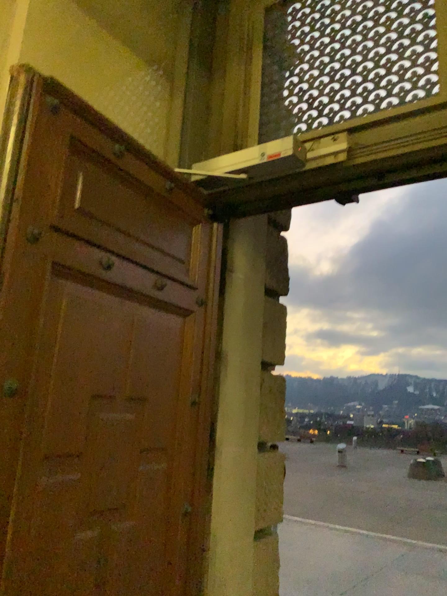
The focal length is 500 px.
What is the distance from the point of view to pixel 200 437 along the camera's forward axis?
2572mm

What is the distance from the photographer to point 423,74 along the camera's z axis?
2.45 m

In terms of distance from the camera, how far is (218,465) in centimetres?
269

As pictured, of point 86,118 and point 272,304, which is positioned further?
point 272,304

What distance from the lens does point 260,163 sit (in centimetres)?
262

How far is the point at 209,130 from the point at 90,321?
1.66m

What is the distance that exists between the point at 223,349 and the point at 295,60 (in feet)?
5.78

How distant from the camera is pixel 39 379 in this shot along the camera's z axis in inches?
67.5

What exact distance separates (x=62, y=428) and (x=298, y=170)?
1.70 m

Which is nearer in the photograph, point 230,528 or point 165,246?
point 165,246

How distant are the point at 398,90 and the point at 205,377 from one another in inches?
70.1

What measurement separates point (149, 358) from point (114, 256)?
506mm

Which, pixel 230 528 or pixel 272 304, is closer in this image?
pixel 230 528

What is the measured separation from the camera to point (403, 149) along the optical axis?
2281 mm

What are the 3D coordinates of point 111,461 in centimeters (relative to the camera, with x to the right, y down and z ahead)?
(-45, 69, 201)

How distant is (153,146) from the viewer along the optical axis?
3.14m

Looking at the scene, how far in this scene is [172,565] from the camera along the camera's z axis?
2318mm

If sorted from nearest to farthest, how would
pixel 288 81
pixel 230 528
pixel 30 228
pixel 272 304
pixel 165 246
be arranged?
pixel 30 228
pixel 165 246
pixel 230 528
pixel 288 81
pixel 272 304

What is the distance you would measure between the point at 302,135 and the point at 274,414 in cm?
177

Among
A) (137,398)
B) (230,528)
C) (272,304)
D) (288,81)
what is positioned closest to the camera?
(137,398)

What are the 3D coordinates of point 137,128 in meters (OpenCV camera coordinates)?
(-0.52, -0.99, 3.01)

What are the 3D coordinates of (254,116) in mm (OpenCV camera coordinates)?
(189, -1061, 3000)

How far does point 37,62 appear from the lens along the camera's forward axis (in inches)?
95.3
